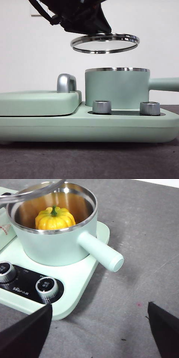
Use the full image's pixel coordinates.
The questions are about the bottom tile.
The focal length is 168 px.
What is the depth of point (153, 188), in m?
0.64
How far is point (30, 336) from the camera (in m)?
0.09
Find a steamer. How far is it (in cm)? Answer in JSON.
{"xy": [57, 242], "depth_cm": 27.5}
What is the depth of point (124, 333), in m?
0.30
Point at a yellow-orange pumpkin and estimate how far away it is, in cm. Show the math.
Position in the image: (55, 218)
Opposite edges: (35, 219), (73, 216)
Apparent size = sqrt((73 - 35)^2 + (219 - 216)^2) = 38 px
Actual size: about 7.6 cm
Depth = focal length * actual size / apparent size = 168 * 7.6 / 38 = 33.6 cm
